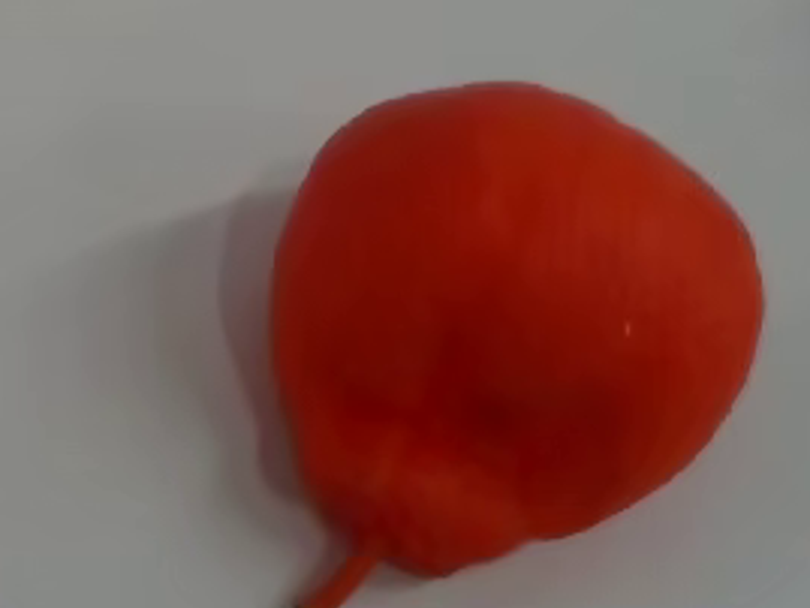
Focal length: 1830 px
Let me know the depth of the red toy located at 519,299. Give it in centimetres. 29.5 cm or so.
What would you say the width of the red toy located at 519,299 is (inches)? The red toy located at 519,299: about 3.2 in.
